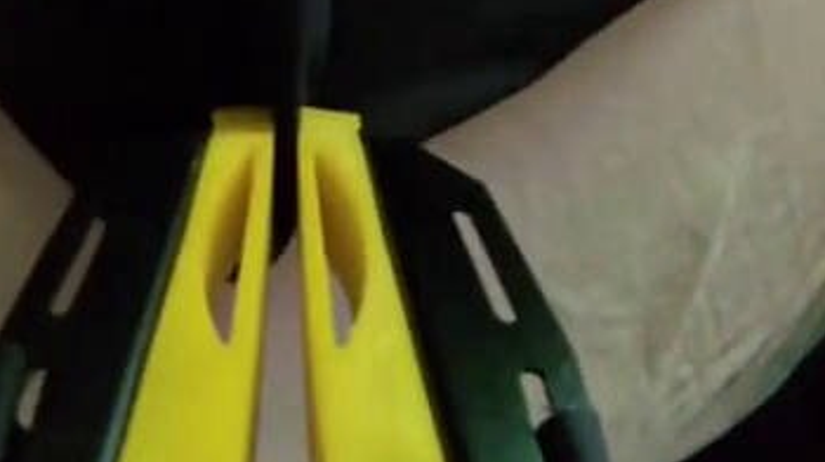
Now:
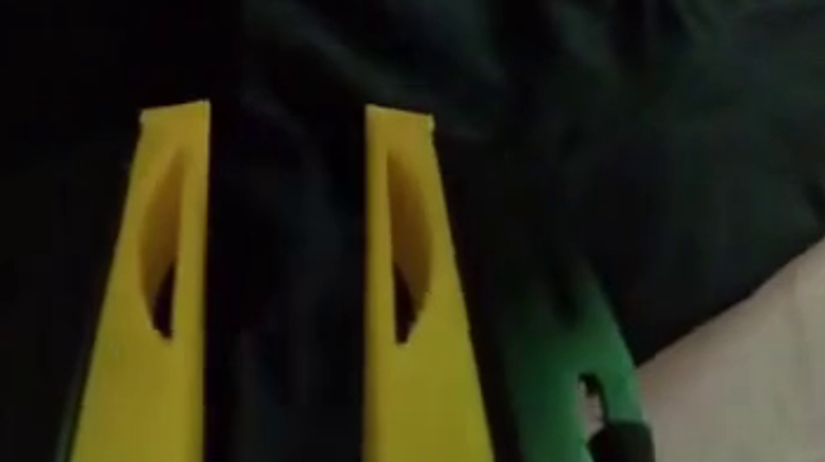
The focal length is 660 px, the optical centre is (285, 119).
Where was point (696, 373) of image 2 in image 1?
[649, 40]
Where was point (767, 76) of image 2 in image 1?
out of view
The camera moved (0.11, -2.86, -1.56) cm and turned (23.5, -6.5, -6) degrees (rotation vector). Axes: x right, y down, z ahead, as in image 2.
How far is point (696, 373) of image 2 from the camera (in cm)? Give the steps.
Same point in image 1: (649, 40)
Lens distortion: too large to triangulate
Depth by eye ≈ 23.9 cm
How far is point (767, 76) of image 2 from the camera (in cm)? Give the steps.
Same point in image 1: out of view, so can't triangulate
Depth by eye ≈ 29.0 cm
